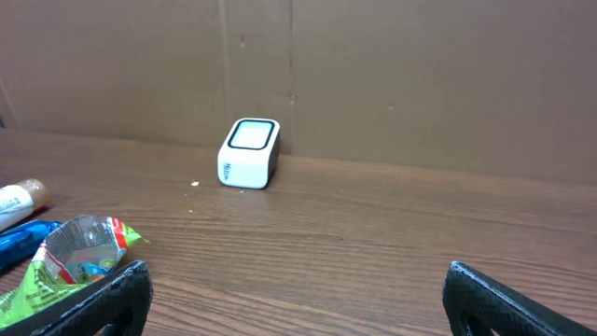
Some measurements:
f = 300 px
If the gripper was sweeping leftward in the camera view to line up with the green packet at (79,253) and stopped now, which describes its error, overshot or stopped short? Stopped short.
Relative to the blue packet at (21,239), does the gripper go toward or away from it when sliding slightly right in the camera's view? Away from.
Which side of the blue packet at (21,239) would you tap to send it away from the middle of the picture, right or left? Right.
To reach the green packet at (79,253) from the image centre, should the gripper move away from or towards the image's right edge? Away from.
